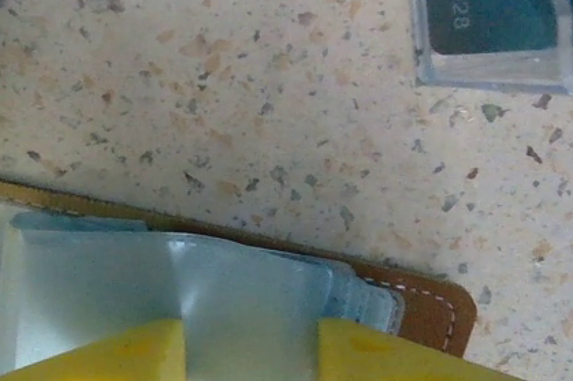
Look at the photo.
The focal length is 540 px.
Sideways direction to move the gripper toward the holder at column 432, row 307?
Right.
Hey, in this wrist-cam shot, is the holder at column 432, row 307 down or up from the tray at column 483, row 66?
Down.
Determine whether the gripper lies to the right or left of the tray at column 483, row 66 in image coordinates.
Left.
